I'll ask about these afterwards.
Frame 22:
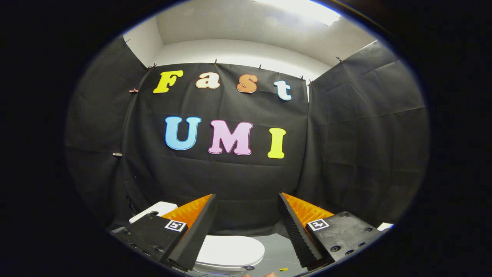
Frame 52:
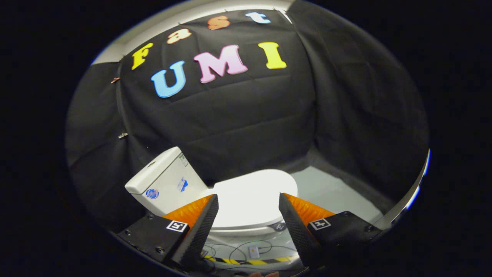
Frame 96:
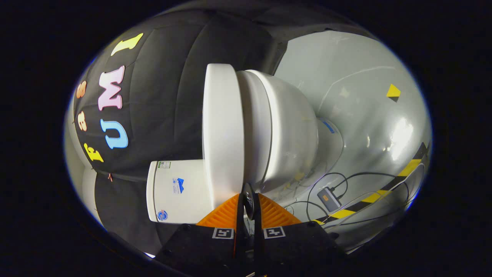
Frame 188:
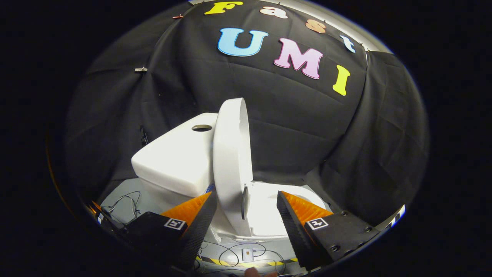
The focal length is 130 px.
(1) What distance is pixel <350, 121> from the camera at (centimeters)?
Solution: 89.7
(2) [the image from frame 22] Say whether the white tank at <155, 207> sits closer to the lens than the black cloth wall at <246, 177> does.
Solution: yes
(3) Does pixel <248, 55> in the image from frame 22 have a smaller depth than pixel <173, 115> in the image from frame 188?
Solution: no
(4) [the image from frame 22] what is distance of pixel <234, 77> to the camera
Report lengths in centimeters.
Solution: 111.3
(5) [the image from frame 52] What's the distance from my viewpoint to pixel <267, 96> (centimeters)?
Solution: 87.4
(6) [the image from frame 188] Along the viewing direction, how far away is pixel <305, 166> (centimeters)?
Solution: 112.7
